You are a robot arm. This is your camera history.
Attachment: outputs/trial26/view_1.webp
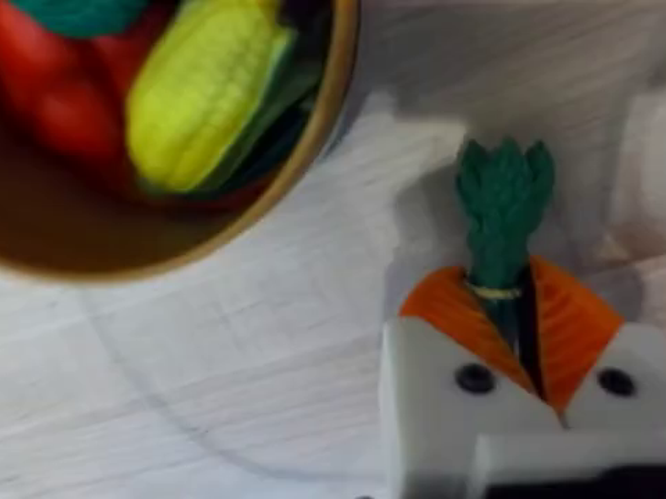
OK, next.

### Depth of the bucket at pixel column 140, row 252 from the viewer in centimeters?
around 14cm

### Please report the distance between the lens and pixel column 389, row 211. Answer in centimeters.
around 21cm

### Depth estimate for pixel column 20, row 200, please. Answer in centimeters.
around 16cm

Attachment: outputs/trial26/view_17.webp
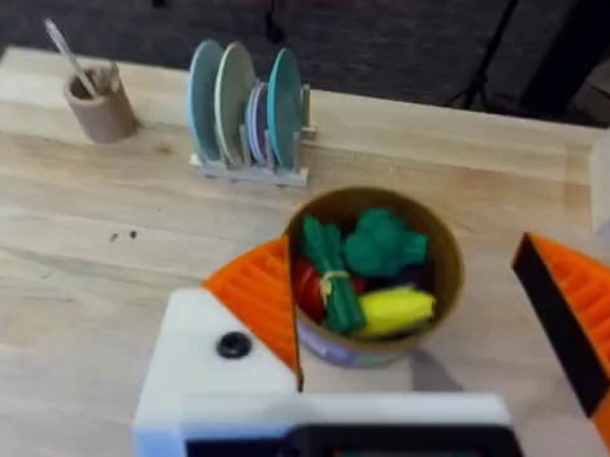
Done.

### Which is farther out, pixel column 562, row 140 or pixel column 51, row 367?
pixel column 562, row 140

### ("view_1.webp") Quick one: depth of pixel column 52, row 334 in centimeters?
around 26cm

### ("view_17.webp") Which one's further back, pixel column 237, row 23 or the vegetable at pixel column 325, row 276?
pixel column 237, row 23

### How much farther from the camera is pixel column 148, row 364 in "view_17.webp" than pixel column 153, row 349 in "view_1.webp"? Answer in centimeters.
15cm

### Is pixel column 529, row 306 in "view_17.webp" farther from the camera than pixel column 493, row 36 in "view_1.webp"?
yes

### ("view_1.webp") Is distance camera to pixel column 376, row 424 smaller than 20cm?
no

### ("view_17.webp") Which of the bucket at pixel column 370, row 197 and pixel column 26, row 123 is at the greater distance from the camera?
pixel column 26, row 123

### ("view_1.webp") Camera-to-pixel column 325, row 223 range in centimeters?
around 22cm

